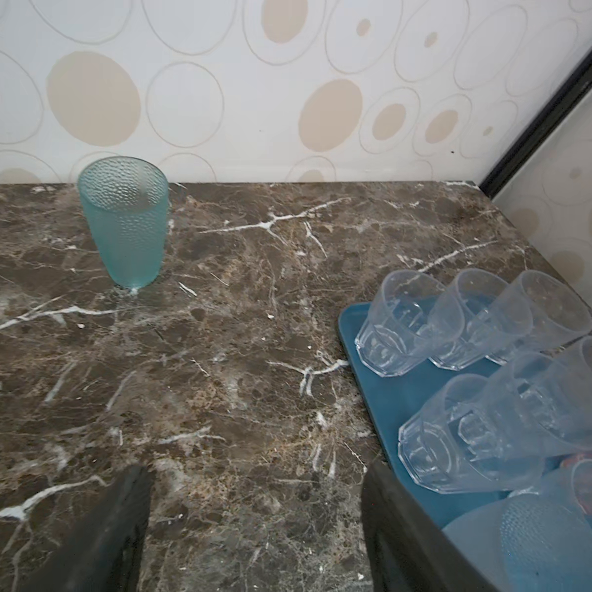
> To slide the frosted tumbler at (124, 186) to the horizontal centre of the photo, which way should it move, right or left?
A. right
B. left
A
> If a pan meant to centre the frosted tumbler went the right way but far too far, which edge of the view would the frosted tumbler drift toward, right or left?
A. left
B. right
B
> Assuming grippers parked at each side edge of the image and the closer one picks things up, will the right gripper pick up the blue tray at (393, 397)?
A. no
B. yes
B
